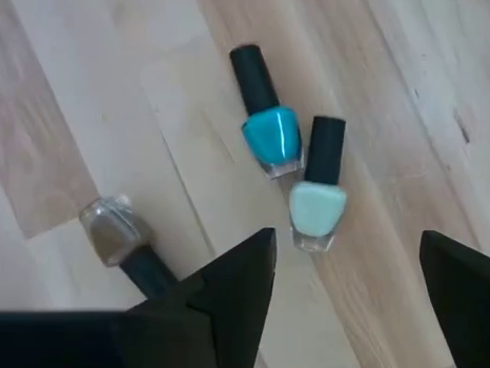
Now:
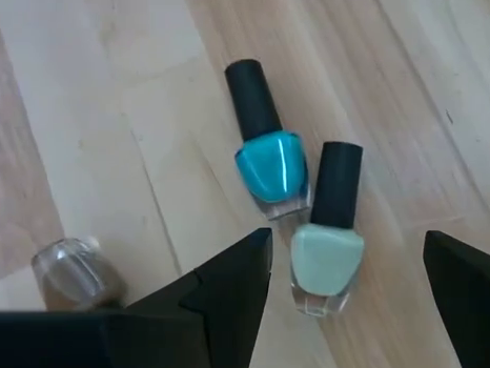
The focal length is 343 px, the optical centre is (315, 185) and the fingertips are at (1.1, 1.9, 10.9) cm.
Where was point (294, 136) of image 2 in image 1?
[290, 110]
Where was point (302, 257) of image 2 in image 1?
[298, 207]
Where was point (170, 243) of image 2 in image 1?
[189, 199]
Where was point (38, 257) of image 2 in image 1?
[83, 211]
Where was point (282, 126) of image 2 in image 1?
[279, 102]
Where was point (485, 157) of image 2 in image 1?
[443, 127]
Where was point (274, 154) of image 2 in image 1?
[274, 126]
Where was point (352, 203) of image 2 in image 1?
[337, 165]
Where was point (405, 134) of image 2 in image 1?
[380, 106]
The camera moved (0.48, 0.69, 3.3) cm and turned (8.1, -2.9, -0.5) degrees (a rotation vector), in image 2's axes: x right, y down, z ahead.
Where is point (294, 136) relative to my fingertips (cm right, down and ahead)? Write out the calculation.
Same point in image 1: (290, 110)
Lens distortion: small
Without the rotation = (290, 110) rotated by (-8.1, 2.9, 0.5) degrees = (308, 160)
Disparity in y = 160 − 136 = 24 px
Pixels from centre = 160 − 185 = -25 px
Depth = (focal length × move down − pixels from centre × move ahead) ÷ disparity = (343 × 0.69 − (-25) × 3.3) ÷ 24 = (236.67 − (-82.5)) ÷ 24 = 319.17 ÷ 24 = 13.3 cm
Right of the camera = (x − centre x) × depth ÷ focal length = (294 − 315) × 13.3 ÷ 343 = -0.8 cm
Down from the camera = (y − centre y) × depth ÷ focal length = (136 − 185) × 13.3 ÷ 343 = -1.9 cm
From the fingertips = (right, down, depth) − fingertips = (-0.8, -1.9, 13.3) − (1.1, 1.9, 10.9) = (-1.9, -3.8, 2.4) cm
If I closed now, would that point be between the fingertips? no
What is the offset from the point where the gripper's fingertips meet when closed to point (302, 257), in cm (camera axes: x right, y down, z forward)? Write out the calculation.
Same point in image 1: (298, 207)
Lens distortion: small
Without the rotation = (298, 207) rotated by (-8.1, 2.9, 0.5) degrees = (315, 256)
Disparity in x = 315 − 302 = 13 px
Pixels from centre = 315 − 315 = 0 px
Depth = (focal length × move right − pixels from centre × move ahead) ÷ disparity = (343 × 0.48 − 0 × 3.3) ÷ 13 = (164.64 − 0) ÷ 13 = 164.64 ÷ 13 = 12.7 cm
Right of the camera = (x − centre x) × depth ÷ focal length = (302 − 315) × 12.7 ÷ 343 = -0.5 cm
Down from the camera = (y − centre y) × depth ÷ focal length = (257 − 185) × 12.7 ÷ 343 = 2.7 cm
From the fingertips = (right, down, depth) − fingertips = (-0.5, 2.7, 12.7) − (1.1, 1.9, 10.9) = (-1.6, 0.8, 1.8) cm
If I closed now, would that point be between the fingertips? maybe
